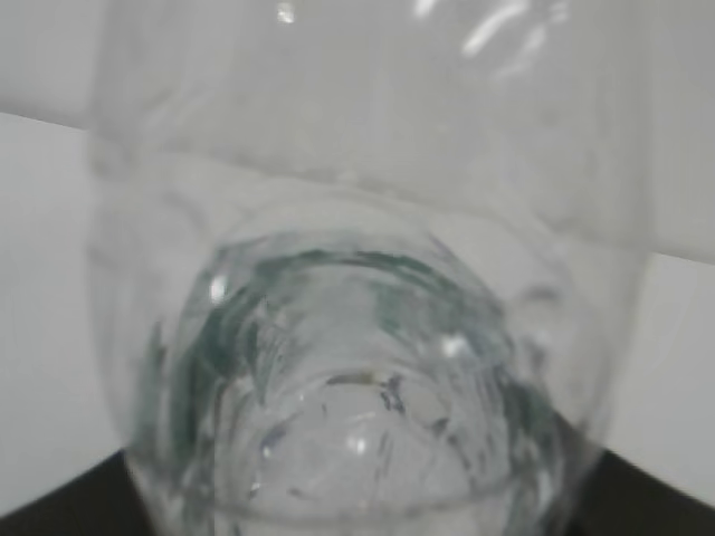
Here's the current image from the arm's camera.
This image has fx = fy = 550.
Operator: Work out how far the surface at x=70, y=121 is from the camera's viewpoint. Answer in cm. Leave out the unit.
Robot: 55.1
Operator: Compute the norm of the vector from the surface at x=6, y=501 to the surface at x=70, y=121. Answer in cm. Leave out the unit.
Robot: 42.0
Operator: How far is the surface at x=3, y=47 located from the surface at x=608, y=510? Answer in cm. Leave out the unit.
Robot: 61.8
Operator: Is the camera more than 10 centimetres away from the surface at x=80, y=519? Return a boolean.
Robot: False
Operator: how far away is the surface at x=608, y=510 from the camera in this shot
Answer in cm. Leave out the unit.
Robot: 6.1
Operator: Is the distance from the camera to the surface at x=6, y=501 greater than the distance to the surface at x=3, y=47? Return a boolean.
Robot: False
